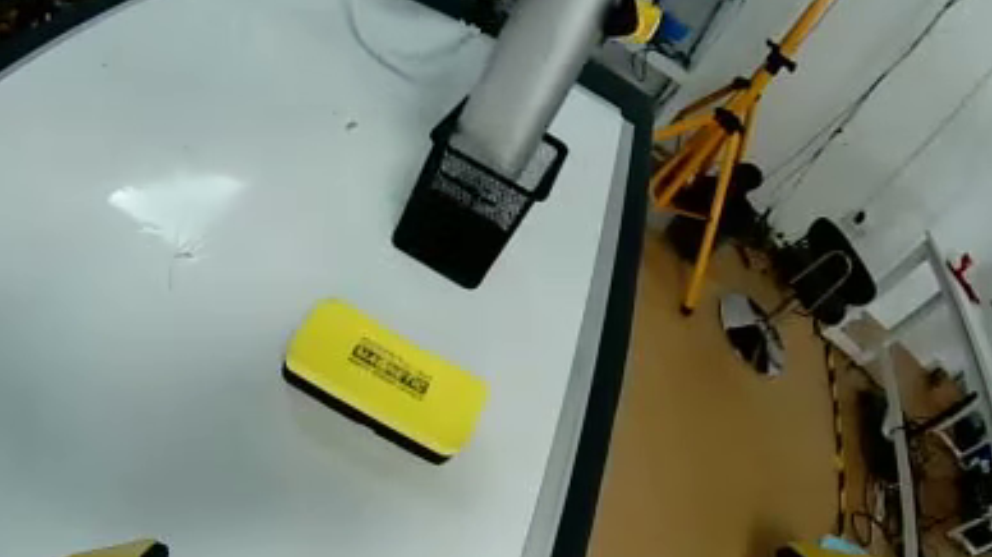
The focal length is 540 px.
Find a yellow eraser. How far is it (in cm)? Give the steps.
Position in the image: (348, 361)
Endpoints: (298, 333), (472, 430)
Span in pixels = √((472 − 298)² + (430 − 333)²) = 199 px
Physical span ≈ 10.8 cm
Distance from the camera = focal length × physical span / span in pixels = 540 × 10.8 / 199 = 29.3 cm
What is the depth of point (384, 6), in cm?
59.5
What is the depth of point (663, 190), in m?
1.900
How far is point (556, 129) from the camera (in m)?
0.568
